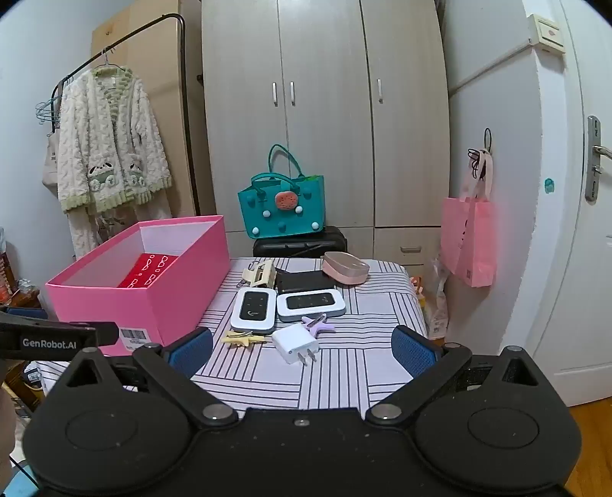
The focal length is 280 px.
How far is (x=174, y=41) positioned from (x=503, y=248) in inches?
65.87

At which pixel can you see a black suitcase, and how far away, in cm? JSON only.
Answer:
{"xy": [300, 244], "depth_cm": 107.5}

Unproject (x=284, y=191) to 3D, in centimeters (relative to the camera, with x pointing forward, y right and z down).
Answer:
(102.4, -6.0, -27.3)

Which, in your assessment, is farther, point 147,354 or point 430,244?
point 430,244

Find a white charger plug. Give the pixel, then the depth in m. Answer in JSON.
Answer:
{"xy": [295, 343], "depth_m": 0.327}

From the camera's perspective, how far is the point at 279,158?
115.6 cm

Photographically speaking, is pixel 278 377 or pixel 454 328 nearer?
pixel 278 377

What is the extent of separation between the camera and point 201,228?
1.755 feet

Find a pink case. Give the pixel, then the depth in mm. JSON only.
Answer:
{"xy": [344, 268], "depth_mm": 466}

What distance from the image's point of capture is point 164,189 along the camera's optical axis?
1329mm

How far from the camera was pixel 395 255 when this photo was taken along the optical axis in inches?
51.00

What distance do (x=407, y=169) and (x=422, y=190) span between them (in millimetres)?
117

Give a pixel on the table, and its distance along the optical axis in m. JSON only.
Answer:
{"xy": [344, 366], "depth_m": 0.317}

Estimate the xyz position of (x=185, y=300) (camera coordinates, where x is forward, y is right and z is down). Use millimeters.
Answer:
(355, -153, 46)

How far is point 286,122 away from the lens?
3.584ft

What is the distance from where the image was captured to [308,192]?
3.412ft

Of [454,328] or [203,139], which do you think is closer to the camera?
[454,328]

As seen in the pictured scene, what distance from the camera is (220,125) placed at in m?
1.112

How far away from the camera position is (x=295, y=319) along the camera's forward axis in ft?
1.316

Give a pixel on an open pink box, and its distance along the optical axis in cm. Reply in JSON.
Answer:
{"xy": [127, 301], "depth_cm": 27.4}

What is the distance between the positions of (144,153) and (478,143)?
4.665ft

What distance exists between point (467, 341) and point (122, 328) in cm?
109.5

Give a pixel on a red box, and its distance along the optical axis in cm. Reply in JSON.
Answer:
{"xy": [148, 270], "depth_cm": 52.2}
